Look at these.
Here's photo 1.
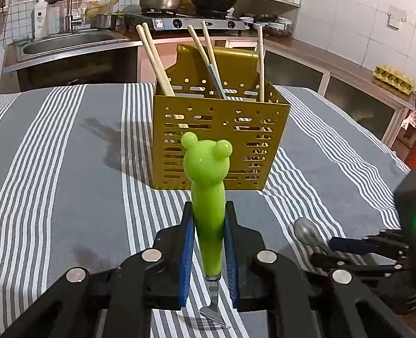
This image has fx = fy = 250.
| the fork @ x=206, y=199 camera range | 9.7 cm. |
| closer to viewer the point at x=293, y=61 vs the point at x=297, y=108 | The point at x=297, y=108. |
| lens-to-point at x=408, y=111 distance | 99.5 cm. |
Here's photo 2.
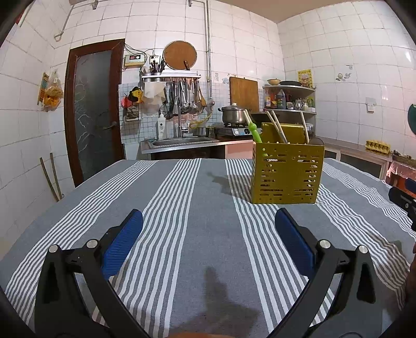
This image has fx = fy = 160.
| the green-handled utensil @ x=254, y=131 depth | 32.8 cm. |
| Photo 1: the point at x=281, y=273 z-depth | 6.9 cm. |
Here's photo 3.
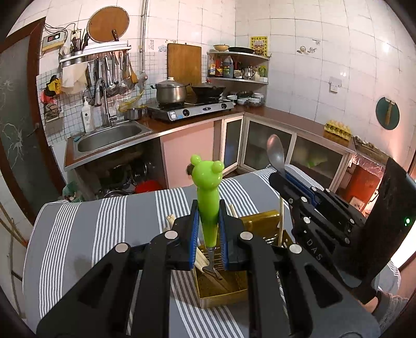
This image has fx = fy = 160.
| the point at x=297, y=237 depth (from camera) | 10.5 cm. |
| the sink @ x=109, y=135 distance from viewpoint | 91.6 cm. |
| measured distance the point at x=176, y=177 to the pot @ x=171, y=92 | 66.2 cm. |
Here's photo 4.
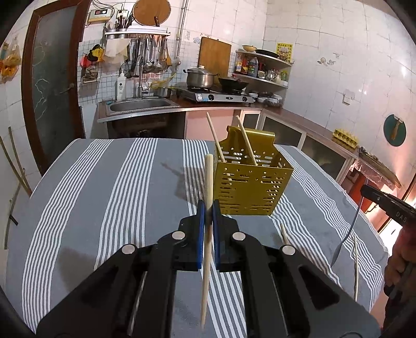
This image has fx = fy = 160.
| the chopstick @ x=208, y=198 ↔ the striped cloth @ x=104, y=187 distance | 33.2 cm. |
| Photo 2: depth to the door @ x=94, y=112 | 122.6 cm. |
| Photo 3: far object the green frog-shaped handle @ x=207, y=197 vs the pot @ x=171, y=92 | The pot. |
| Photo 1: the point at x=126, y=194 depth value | 29.5 cm. |
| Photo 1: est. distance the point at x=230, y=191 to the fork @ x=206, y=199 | 23.2 cm. |
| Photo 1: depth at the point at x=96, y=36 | 101.2 cm. |
